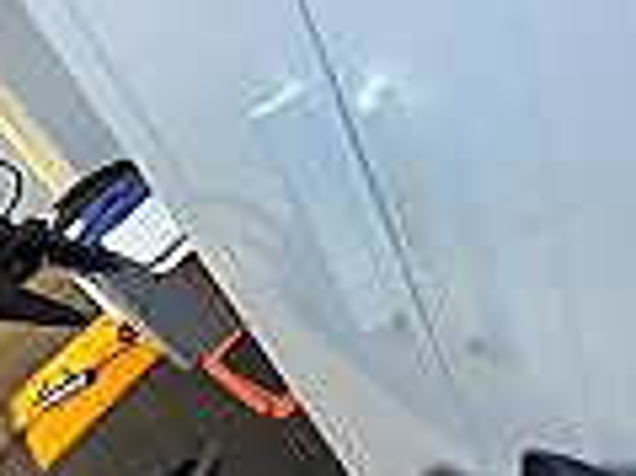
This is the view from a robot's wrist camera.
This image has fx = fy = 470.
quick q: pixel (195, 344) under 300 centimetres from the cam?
Yes.
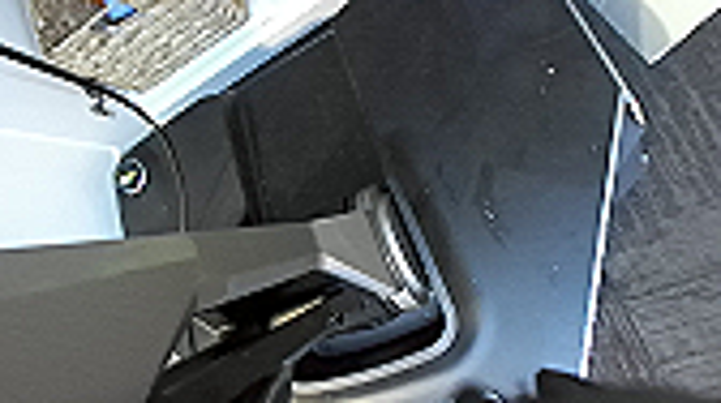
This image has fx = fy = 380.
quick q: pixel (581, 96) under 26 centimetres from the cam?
No.
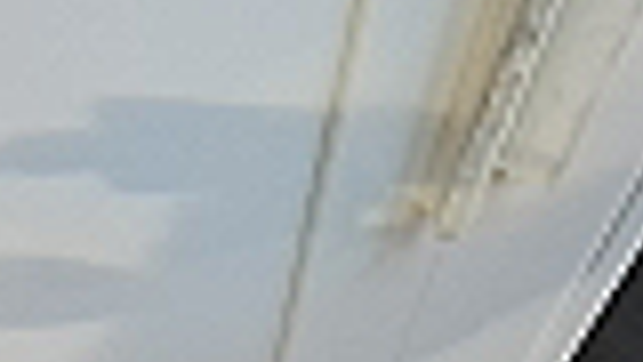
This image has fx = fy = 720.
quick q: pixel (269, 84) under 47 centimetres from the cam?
Yes.
